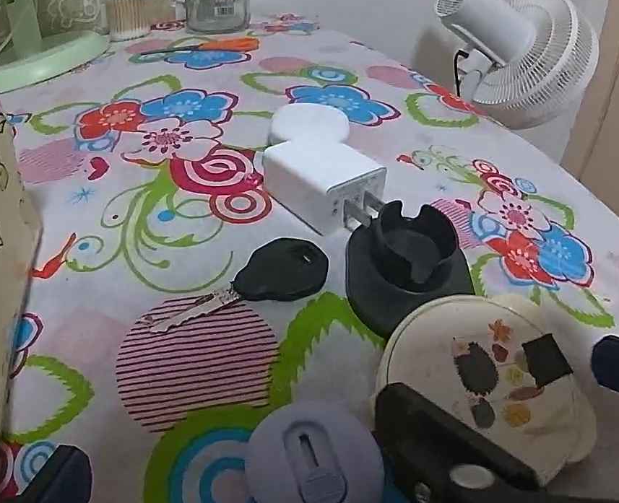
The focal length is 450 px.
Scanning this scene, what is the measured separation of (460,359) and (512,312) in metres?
0.033

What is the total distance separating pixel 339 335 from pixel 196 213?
0.309 feet

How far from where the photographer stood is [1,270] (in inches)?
5.35

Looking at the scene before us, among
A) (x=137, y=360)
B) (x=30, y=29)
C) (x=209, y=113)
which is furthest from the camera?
(x=30, y=29)

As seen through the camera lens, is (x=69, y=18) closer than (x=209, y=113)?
No

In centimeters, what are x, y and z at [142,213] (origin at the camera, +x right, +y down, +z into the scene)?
(-8.0, -2.0, 20.6)

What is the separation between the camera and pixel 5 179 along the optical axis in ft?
0.491

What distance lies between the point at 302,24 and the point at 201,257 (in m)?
0.464

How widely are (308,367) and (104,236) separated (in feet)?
0.381

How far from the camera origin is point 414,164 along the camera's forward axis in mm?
255

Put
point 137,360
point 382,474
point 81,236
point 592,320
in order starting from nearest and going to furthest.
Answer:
point 382,474
point 137,360
point 592,320
point 81,236

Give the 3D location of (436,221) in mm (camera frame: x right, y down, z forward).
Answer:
(55, -14, 189)

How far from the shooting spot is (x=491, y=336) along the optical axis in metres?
0.145

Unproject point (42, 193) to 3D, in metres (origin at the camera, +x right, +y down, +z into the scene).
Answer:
(-0.150, -0.039, 0.220)

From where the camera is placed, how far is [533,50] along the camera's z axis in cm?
61.3

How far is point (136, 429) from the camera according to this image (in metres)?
0.123

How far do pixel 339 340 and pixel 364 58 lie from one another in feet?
1.175

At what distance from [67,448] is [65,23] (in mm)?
623

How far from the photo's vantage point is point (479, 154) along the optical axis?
0.277 m

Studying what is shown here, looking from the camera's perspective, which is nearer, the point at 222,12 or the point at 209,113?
the point at 209,113

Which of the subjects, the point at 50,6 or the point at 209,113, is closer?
the point at 209,113

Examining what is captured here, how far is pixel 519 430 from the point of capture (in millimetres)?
121

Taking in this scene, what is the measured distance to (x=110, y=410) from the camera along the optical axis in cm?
12.7
